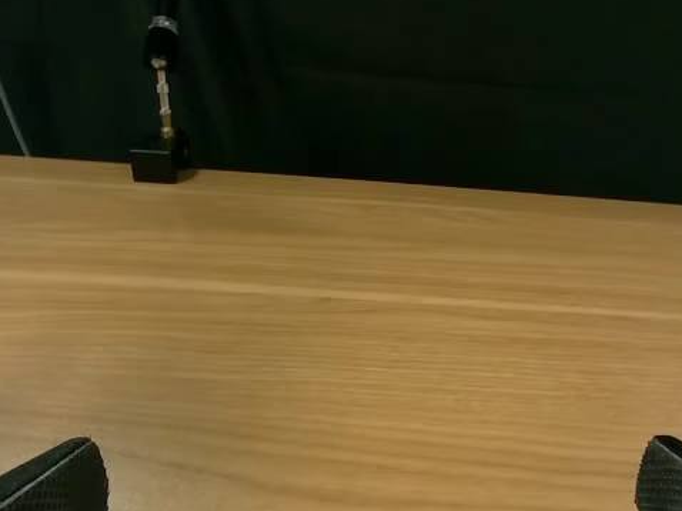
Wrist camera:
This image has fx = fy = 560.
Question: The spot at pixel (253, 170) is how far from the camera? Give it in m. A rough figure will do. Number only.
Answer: 0.74

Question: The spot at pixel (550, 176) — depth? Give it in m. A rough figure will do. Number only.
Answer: 0.71

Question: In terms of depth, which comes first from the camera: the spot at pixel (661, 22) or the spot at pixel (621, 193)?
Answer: spot at pixel (661, 22)

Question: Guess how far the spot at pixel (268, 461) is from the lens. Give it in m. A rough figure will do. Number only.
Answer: 0.28

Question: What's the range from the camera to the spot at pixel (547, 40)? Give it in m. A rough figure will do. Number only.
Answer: 0.64

